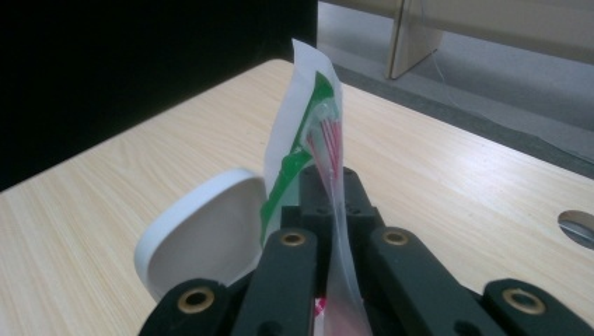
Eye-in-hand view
> What's the camera depth reading for the spot at (549,87)?
173cm, roughly.
> What's the camera depth reading for the white lid @ (204,234)?
14cm, roughly.
> What's the camera depth reading for the spot at (565,139)?
142cm, roughly.
> What's the camera depth reading for the spot at (259,135)?
45cm, roughly.
